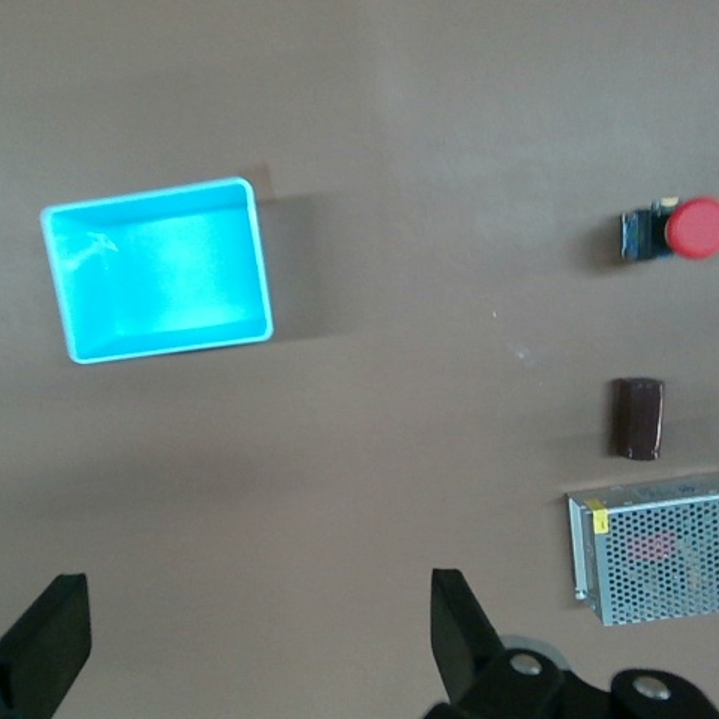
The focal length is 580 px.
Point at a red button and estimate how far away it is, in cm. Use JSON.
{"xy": [700, 225], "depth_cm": 36.6}
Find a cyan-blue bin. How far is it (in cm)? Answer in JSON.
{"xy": [156, 270], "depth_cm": 46.4}
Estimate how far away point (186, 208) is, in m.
0.430
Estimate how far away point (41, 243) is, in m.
0.465
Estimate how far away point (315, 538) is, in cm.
49.5
